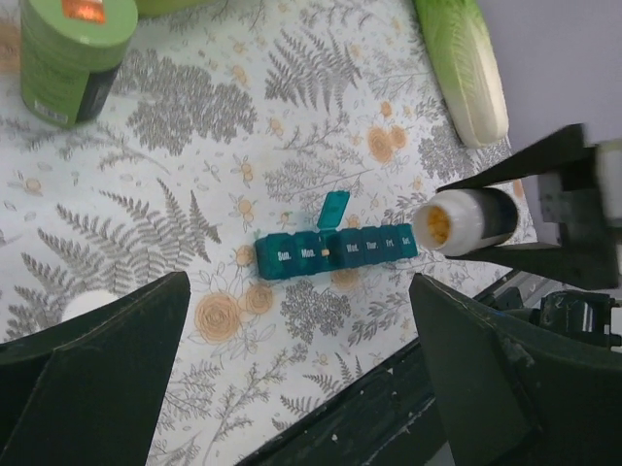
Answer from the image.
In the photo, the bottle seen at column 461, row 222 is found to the right of the gripper.
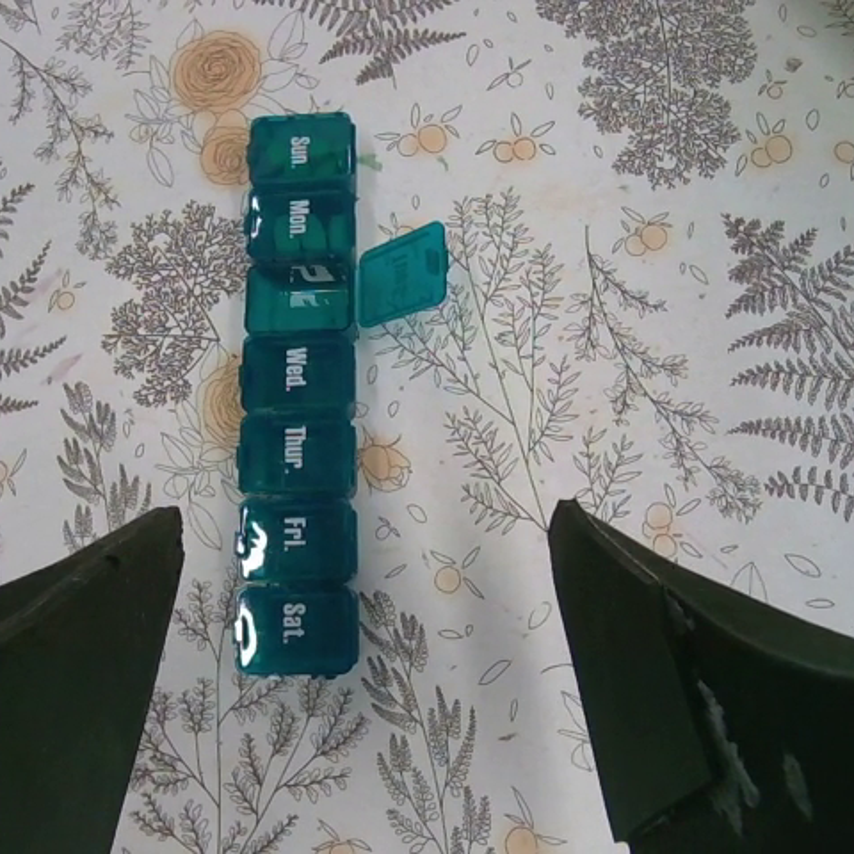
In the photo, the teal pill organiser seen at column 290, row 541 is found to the left of the gripper.
